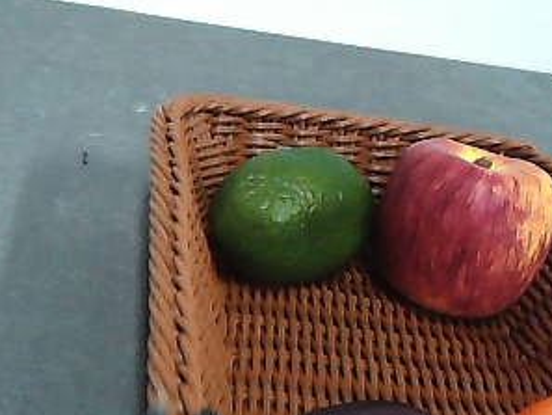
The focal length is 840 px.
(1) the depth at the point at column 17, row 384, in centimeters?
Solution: It's 30.1 centimeters away.
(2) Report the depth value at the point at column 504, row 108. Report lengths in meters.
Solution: 0.691 meters, roughly.
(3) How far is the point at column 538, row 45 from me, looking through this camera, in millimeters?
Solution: Approximately 770 millimeters.
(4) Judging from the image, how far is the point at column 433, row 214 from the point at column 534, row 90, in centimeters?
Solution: Somewhere around 43.8 centimeters.
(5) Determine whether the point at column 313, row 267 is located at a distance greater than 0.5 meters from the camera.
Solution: no
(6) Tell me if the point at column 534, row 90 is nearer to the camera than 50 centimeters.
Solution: no
